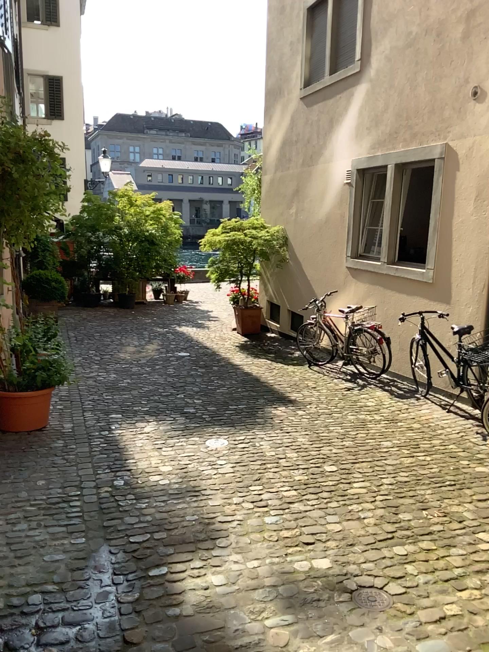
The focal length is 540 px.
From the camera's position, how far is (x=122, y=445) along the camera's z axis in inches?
171

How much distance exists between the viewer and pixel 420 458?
4.24 m

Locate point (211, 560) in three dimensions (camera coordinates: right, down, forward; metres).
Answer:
(-0.18, 1.22, 2.81)

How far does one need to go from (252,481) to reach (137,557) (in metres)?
1.14

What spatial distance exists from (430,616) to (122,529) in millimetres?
1673

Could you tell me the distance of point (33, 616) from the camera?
92.6 inches

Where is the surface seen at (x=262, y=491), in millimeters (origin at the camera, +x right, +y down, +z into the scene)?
(112, 1119, 3627)

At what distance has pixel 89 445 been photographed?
433 centimetres

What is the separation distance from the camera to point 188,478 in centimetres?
380

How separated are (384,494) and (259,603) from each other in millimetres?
1422

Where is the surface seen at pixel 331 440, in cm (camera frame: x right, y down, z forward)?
(72, 99, 460)

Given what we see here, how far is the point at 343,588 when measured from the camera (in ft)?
8.56

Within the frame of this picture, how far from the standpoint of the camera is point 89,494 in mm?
3512

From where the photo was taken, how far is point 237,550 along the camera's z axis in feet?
9.55

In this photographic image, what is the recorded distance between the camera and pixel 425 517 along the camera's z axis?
10.8 ft
